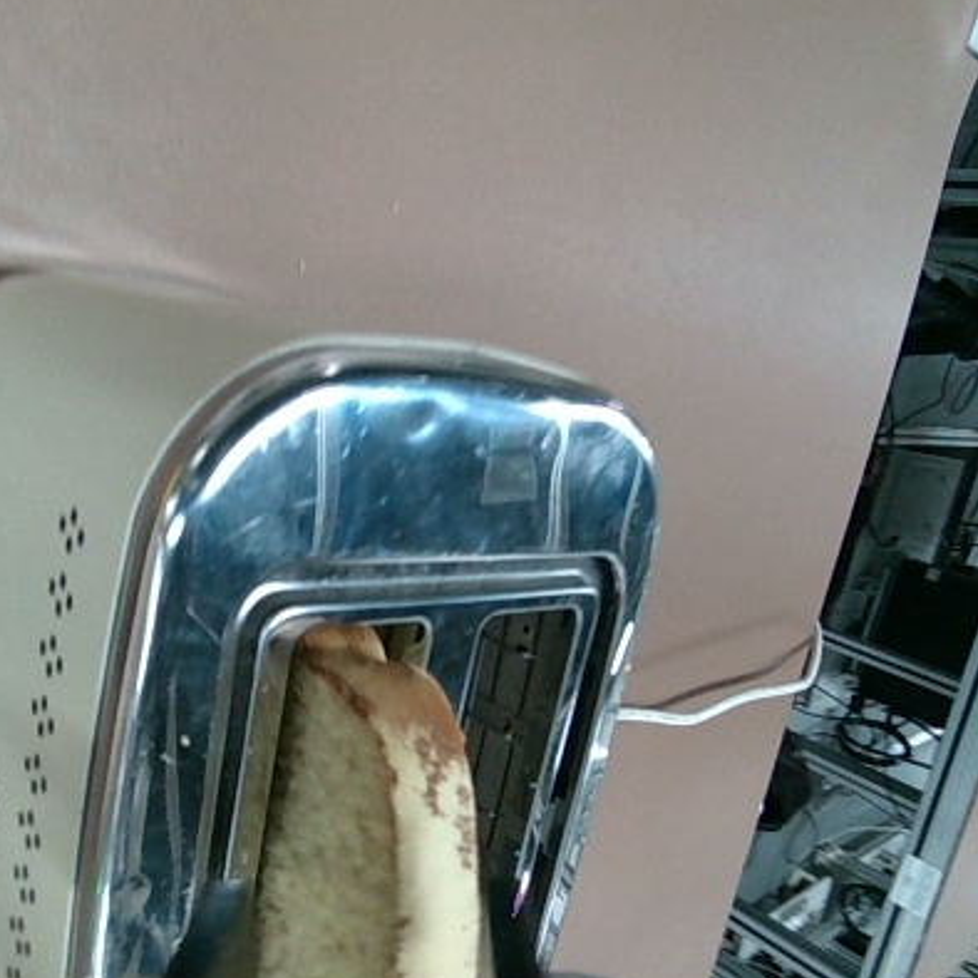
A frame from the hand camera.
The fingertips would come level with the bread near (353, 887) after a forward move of 1.8cm.
